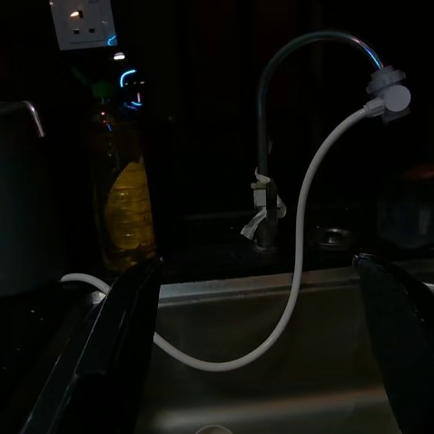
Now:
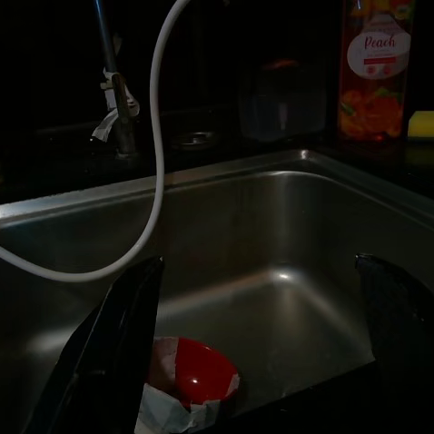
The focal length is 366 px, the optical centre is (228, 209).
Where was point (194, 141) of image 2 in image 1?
[330, 240]
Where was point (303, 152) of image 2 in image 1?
out of view
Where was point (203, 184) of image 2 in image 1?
[338, 287]
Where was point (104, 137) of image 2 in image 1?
[251, 235]
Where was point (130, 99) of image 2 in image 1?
[278, 202]
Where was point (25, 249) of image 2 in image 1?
[167, 329]
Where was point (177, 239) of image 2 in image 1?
[304, 337]
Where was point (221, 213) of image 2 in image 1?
[352, 318]
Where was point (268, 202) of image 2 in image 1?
hidden
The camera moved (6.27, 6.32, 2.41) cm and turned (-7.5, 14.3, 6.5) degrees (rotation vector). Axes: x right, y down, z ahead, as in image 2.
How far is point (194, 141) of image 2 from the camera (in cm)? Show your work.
In image 1: (330, 240)
Lens distortion: small
With the camera's turn undone = (330, 240) rotated by (7.5, -14.3, -6.5) degrees = (236, 185)
Shift in y = 185 - 141 = 44 px
Pixels from centre = 185 - 209 = -24 px
Depth = (focal length * move down - pixels from centre * move ahead) / shift = (366 * 6.32 - (-24) * 2.41) / 44 = (2313.12 - (-57.84)) / 44 = 2370.96 / 44 = 53.9 cm
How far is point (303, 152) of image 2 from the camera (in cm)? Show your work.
In image 1: out of view, so can't triangulate
Estimated depth ~ 54.8 cm
